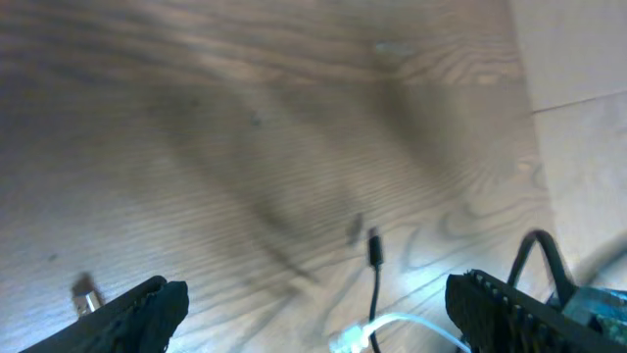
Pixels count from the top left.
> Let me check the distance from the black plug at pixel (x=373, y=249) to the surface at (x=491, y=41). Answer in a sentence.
Measured in 3D, the distance from the black plug at pixel (x=373, y=249) to the surface at (x=491, y=41) is 0.527 m.
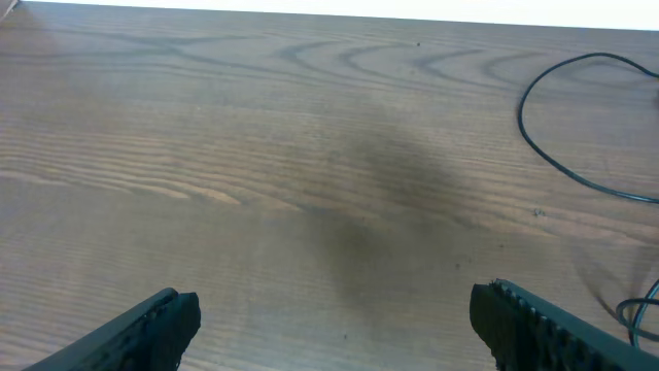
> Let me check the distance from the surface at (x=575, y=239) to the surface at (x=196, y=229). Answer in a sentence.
Measured in 3D, the distance from the surface at (x=575, y=239) to the surface at (x=196, y=229) is 0.408 m.
